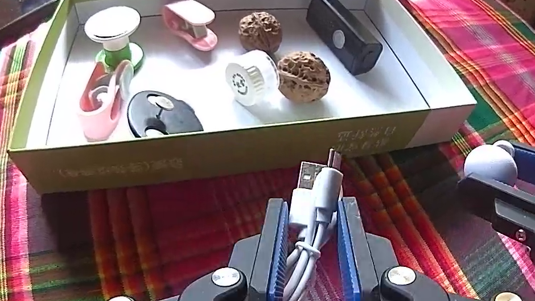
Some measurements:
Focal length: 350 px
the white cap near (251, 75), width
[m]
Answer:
0.029 meters
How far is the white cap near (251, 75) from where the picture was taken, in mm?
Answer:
I'd say 179 millimeters.
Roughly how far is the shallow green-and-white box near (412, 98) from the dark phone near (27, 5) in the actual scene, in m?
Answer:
roughly 0.317 meters
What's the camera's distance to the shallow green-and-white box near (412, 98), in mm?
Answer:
Around 230 millimeters.
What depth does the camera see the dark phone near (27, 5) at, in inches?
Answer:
Around 8.3 inches.
